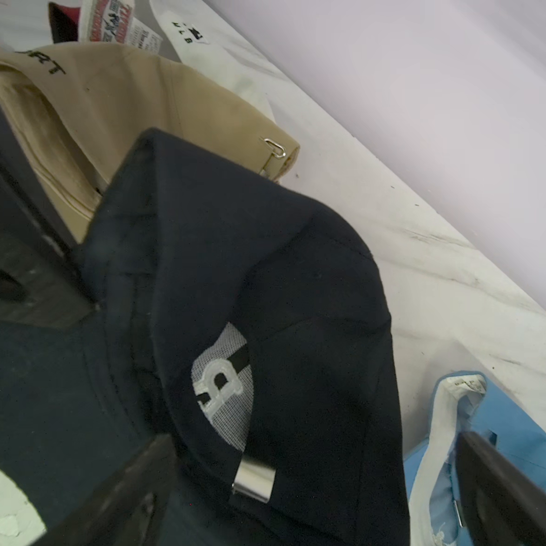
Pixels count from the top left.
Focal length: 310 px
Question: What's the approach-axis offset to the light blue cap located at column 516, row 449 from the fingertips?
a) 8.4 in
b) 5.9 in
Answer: b) 5.9 in

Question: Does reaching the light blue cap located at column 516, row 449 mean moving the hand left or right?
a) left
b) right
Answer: b) right

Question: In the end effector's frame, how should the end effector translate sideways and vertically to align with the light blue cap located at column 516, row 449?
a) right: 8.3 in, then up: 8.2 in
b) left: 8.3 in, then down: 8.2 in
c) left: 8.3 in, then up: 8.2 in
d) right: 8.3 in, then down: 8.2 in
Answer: d) right: 8.3 in, then down: 8.2 in

